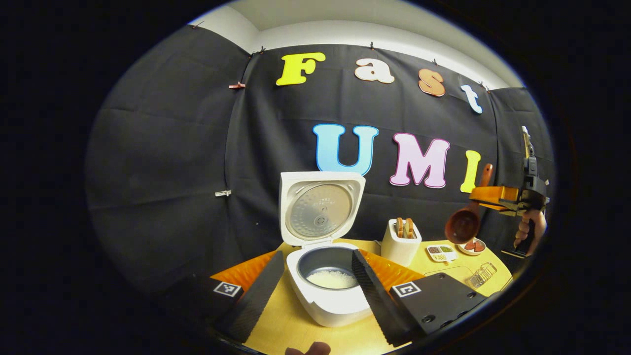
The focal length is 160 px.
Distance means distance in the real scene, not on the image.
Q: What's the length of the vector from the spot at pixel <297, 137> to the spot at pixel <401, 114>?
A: About 0.576 m.
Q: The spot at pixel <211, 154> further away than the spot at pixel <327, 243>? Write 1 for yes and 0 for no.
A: 1
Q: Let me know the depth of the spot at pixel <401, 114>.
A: About 0.680 m.
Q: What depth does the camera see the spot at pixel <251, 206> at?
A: About 0.848 m.
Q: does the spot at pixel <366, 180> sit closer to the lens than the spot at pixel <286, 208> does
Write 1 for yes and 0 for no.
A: 0
